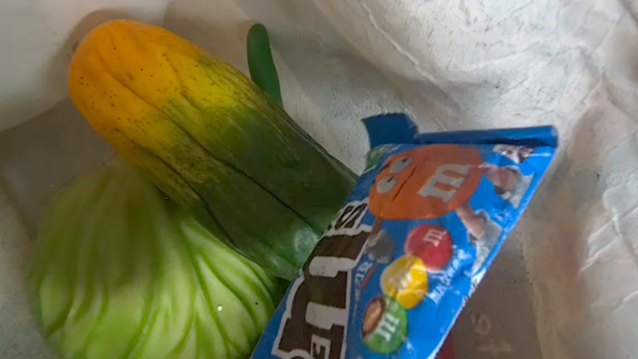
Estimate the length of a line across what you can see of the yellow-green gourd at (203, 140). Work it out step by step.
Physical size ≈ 4.7 cm
Edge pixels: (163, 191), (251, 81)
Size in the image = √((251 − 163)² + (191 − 81)²) = 141 px
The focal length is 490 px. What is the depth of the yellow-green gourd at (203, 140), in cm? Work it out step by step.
Distance from the camera = focal length × physical size / size in the image = 490 × 4.7 / 141 = 16.3 cm
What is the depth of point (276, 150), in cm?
16.6
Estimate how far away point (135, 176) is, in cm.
18.0
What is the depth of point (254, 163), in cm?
16.5
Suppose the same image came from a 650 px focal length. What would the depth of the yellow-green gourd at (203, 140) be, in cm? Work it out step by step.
Distance from the camera = focal length × physical size / size in the image = 650 × 4.7 / 141 = 21.7 cm
